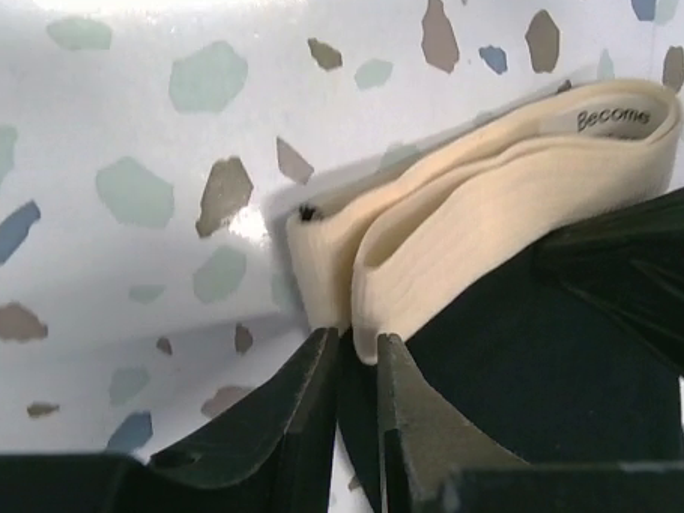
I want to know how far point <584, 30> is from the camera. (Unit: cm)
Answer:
Around 18.5 cm
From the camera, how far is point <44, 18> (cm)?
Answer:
Around 11.9 cm
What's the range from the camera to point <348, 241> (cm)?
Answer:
Around 15.0 cm
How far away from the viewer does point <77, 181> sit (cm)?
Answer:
Around 13.0 cm
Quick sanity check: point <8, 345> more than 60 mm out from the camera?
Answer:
Yes
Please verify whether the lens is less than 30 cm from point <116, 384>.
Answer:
Yes
